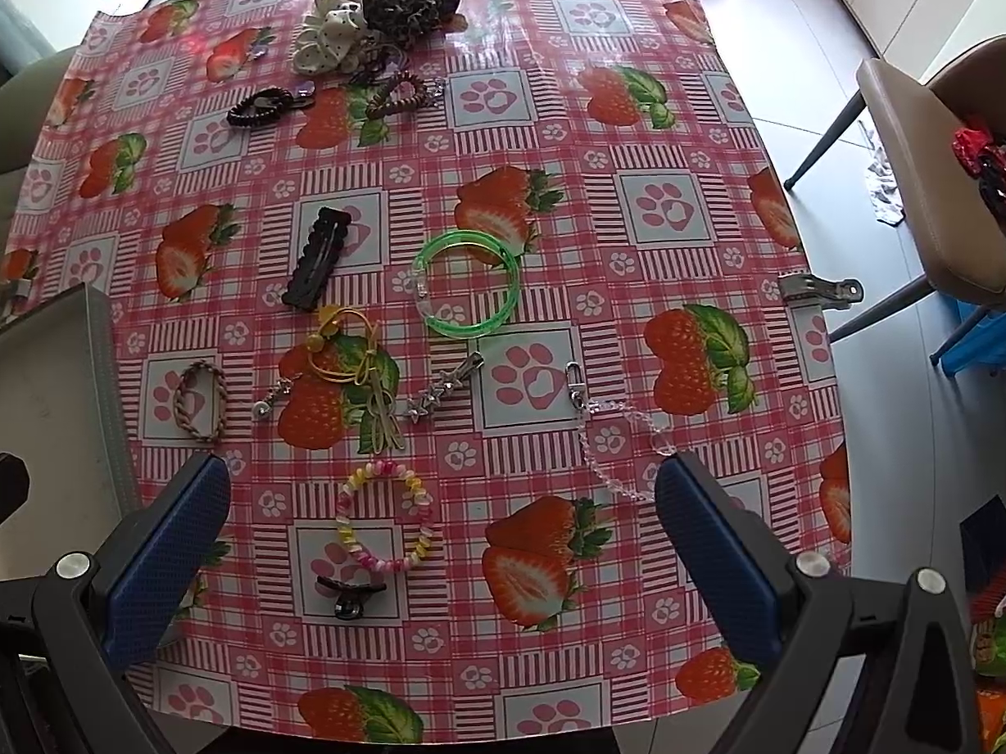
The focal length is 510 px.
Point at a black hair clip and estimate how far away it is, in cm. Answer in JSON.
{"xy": [316, 257], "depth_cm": 36.7}
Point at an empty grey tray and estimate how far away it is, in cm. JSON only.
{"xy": [37, 401], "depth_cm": 34.1}
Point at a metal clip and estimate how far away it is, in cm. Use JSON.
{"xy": [819, 288], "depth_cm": 33.3}
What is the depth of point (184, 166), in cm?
41.7
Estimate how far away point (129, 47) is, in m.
0.50
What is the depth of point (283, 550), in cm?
30.1
